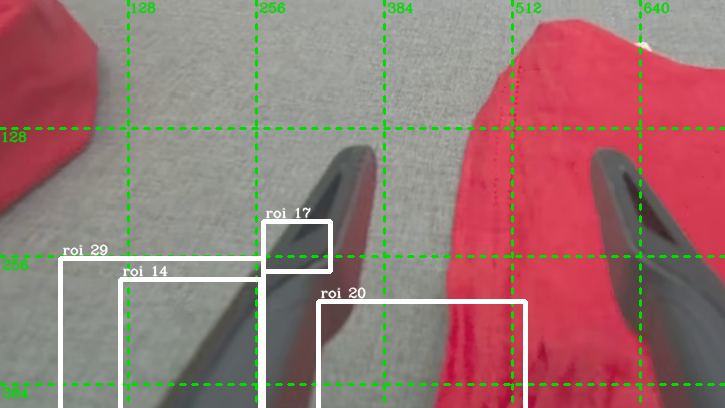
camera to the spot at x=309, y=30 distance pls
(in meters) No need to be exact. 0.25 m
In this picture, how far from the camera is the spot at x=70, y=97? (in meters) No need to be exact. 0.20 m
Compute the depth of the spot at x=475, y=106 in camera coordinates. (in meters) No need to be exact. 0.20 m
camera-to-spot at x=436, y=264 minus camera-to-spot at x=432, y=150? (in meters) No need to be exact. -0.03 m
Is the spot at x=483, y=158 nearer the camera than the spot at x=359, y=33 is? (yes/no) Yes
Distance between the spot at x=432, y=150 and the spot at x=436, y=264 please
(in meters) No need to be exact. 0.05 m
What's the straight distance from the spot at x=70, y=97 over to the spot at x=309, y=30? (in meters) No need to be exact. 0.09 m
